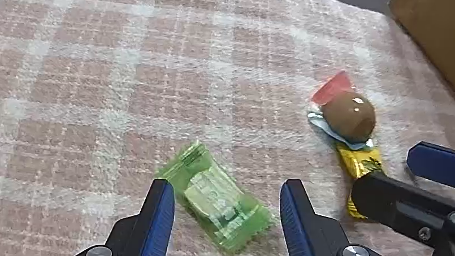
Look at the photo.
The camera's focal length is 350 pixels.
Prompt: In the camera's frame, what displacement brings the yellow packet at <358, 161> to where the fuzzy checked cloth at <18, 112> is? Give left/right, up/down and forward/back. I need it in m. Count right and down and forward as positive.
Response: (-0.155, -0.023, -0.021)

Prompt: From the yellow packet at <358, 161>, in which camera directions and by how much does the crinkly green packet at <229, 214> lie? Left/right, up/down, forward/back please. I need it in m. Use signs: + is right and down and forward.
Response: (-0.061, +0.016, -0.023)

